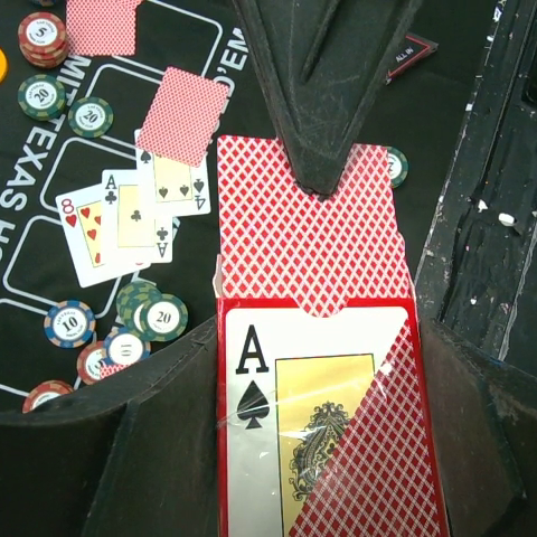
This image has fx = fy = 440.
Quick check: width of the green chip @ x=90, y=114?
~1.6 inches.
What's the depth to the red chip @ x=47, y=388?
~14.0 inches.
Distance from the green chip @ x=90, y=114 to the red chip @ x=47, y=388?
~9.7 inches.
